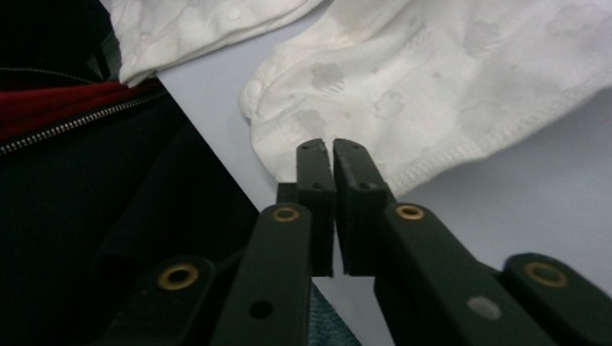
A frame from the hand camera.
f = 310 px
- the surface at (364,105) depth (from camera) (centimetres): 13
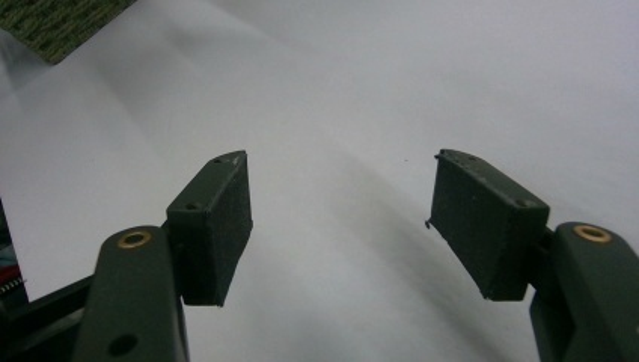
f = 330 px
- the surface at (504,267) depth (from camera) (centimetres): 7
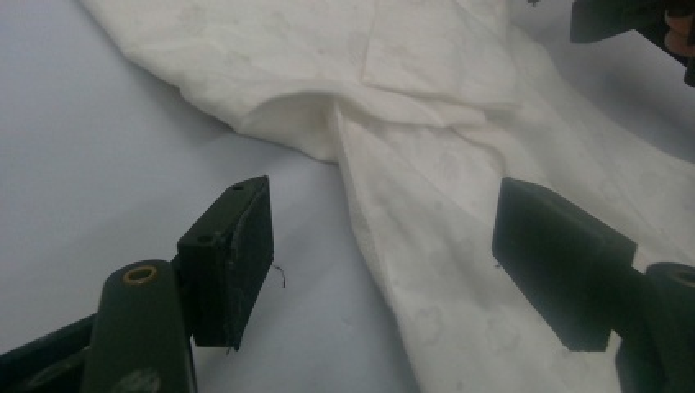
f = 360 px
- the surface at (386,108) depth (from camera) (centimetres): 17
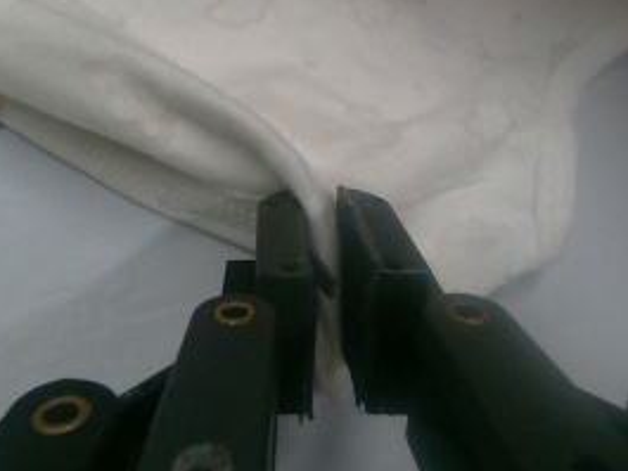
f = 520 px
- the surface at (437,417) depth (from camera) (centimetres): 7
